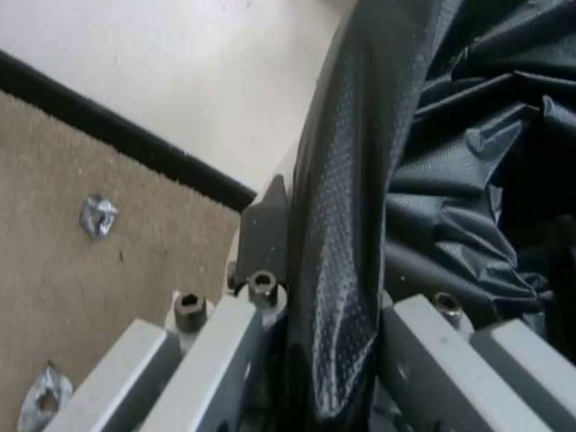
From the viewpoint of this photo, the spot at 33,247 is 18.3 in away.
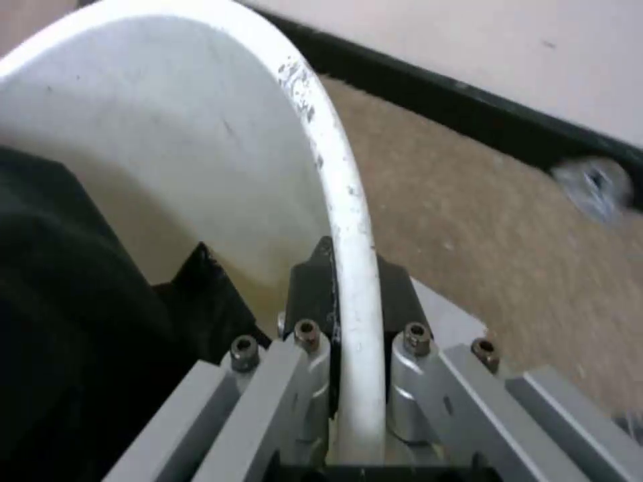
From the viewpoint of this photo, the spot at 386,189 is 15.6 in away.
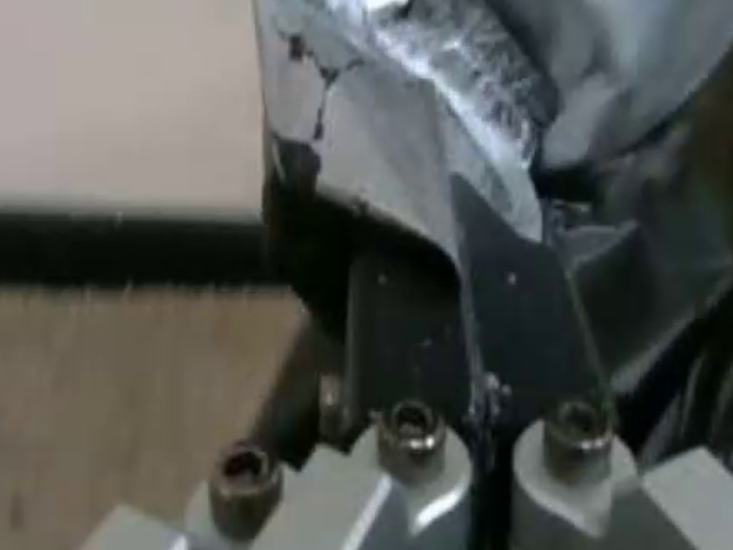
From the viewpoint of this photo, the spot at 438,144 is 5.3 in away.
